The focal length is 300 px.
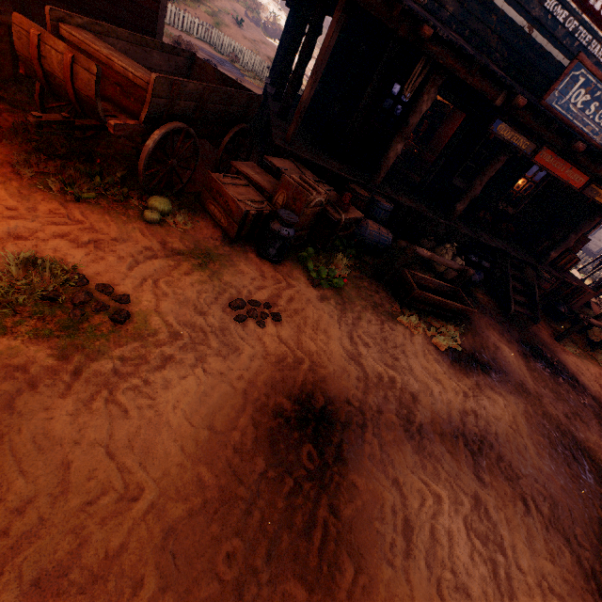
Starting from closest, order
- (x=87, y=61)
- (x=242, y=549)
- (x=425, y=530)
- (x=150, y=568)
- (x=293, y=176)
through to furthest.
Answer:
1. (x=150, y=568)
2. (x=242, y=549)
3. (x=425, y=530)
4. (x=87, y=61)
5. (x=293, y=176)

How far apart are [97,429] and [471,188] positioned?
28.2 feet

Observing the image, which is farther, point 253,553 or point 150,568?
point 253,553

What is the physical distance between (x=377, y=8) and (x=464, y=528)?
23.6 ft

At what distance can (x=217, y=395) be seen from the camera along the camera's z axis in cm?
281

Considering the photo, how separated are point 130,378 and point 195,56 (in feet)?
20.4

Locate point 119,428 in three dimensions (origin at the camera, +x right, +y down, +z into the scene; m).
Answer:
(-1.38, 0.97, 2.29)

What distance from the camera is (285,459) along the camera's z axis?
2680 millimetres

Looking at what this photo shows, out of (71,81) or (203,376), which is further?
(71,81)

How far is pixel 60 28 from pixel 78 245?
9.31 feet

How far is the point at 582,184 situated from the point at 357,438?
29.1 feet

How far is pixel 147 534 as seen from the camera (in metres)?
1.93

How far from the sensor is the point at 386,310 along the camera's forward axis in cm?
532

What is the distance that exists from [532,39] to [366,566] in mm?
10562

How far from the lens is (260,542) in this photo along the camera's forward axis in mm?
2168

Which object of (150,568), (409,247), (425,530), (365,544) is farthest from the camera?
(409,247)

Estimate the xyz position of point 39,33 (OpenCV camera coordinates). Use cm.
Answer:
(-277, -284, 319)

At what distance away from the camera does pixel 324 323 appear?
4.30 metres

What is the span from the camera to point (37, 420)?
210cm

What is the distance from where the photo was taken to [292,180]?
4.68 meters

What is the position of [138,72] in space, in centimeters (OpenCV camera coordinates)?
(-198, -278, 367)

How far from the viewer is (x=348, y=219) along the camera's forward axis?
5.42m

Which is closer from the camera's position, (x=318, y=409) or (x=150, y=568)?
(x=150, y=568)
